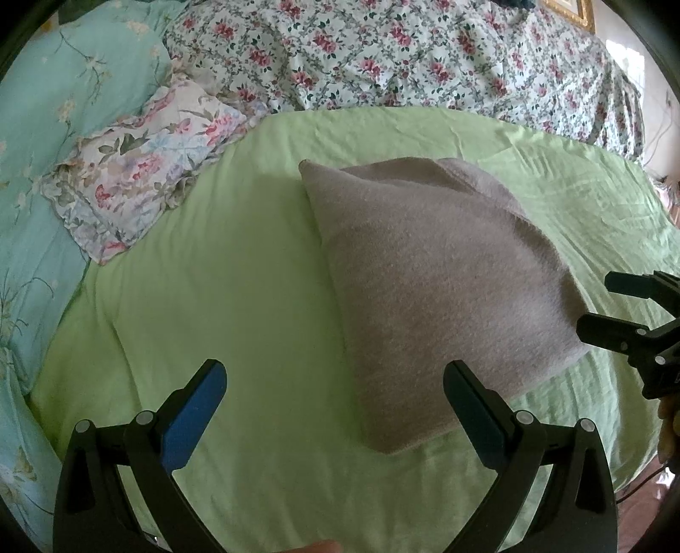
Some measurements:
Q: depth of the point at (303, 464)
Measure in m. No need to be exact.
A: 0.17
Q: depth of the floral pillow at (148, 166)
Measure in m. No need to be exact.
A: 0.35
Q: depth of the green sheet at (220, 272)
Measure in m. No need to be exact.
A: 0.30
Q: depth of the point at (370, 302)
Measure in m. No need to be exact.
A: 0.18
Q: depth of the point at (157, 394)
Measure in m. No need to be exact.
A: 0.21
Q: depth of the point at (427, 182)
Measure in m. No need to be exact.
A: 0.27
